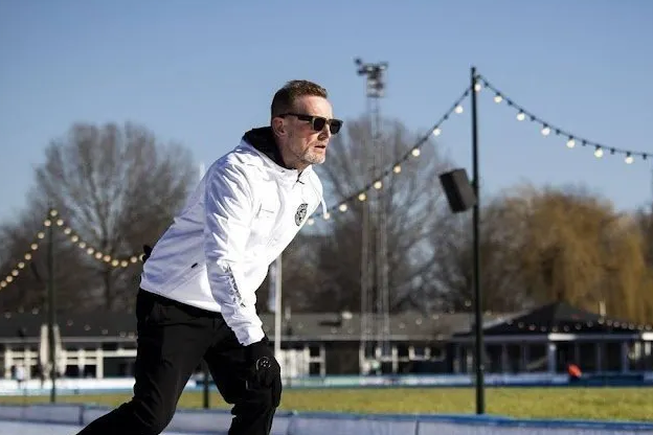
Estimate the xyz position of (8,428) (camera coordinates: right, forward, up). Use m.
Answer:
(-5.40, 24.78, -3.59)

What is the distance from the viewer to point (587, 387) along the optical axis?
56044mm

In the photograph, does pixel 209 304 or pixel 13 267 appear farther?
pixel 13 267

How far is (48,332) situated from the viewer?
49.0m

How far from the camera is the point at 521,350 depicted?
252 ft

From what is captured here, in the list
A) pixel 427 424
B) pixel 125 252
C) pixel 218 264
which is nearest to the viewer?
pixel 218 264

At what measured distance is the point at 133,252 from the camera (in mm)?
67773

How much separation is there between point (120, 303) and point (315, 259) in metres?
10.9

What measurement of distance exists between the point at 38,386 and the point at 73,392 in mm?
6949

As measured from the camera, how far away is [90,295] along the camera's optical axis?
245 ft

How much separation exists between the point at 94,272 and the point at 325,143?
220ft

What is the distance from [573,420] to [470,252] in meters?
58.8

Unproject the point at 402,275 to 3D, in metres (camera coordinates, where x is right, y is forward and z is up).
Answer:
(3.93, 74.84, -3.01)

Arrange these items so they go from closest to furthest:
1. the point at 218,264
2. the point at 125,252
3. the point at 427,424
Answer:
1. the point at 218,264
2. the point at 427,424
3. the point at 125,252

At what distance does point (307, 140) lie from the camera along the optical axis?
518 cm

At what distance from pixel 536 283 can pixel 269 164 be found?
6808 cm

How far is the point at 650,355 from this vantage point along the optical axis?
7537 centimetres

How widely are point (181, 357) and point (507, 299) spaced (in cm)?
7419

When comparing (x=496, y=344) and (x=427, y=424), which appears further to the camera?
(x=496, y=344)

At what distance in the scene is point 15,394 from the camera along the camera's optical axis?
5998cm

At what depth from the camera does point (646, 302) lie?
237ft

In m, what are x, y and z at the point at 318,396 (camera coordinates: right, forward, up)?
(-0.25, 45.44, -5.65)

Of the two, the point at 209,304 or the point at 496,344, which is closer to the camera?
the point at 209,304
